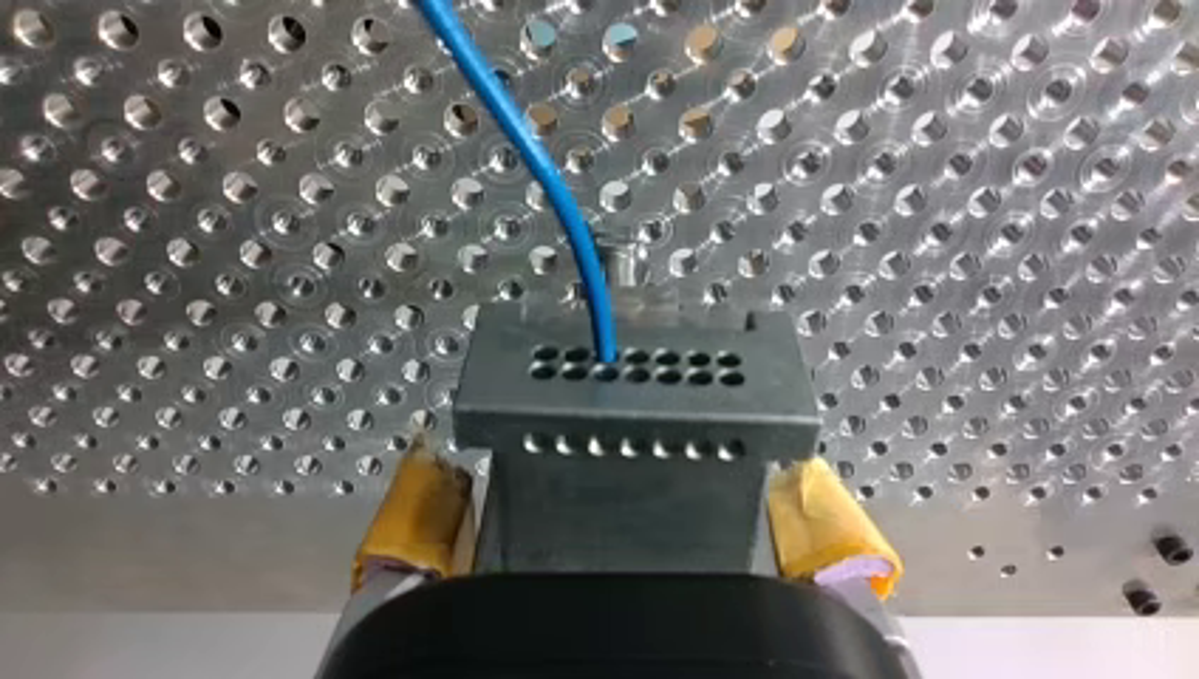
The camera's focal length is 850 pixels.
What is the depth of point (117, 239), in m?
0.24
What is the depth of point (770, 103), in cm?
21.9
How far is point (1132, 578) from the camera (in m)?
0.33
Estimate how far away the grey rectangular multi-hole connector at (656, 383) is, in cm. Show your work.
True span ≈ 5.1 cm
Opposite edges: (462, 379), (810, 387)
Span in pixels = √((810 - 462)² + (387 - 379)²) = 348 px
Depth = focal length · true span / span in pixels = 850 · 5.1 / 348 = 12.5 cm
